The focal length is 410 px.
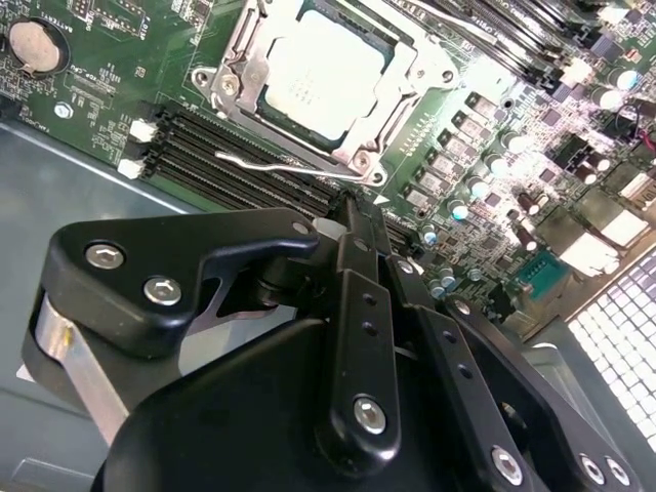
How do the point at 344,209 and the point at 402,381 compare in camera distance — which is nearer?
the point at 402,381

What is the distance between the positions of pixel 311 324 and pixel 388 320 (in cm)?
1.8

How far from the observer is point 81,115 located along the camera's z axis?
193 mm

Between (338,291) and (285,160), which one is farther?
(285,160)

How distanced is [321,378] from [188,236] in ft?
0.142

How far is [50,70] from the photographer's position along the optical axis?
0.177 metres

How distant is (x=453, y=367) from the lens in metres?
0.085

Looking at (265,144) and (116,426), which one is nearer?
(116,426)

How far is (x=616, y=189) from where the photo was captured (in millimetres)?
194

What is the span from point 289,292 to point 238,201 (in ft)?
0.370

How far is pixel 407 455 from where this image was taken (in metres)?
0.069

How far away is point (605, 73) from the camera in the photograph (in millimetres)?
178

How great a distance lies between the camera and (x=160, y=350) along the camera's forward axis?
0.238ft

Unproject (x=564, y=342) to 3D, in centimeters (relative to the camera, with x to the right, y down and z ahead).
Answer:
(12.0, 5.1, 20.3)

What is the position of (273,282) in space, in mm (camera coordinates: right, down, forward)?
(-14, 11, 110)

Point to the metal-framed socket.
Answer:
[233, 86]

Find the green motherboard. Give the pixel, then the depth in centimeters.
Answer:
(92, 82), 18.5 centimeters

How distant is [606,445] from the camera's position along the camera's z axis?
89 mm

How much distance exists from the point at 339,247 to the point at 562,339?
153mm
